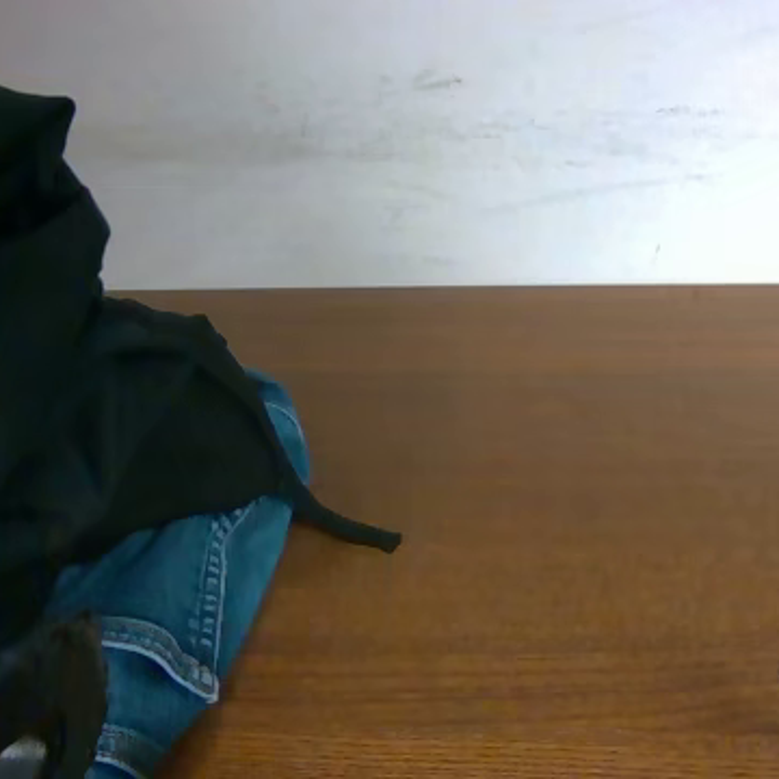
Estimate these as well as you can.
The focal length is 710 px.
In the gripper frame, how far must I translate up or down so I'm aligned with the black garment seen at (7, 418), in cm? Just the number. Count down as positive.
2.5
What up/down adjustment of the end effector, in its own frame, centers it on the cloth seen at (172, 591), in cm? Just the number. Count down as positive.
13.1
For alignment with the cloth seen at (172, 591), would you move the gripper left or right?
left
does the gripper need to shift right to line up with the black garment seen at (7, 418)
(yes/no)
no
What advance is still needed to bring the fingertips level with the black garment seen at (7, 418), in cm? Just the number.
10.9
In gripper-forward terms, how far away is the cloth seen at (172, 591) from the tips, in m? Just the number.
0.154
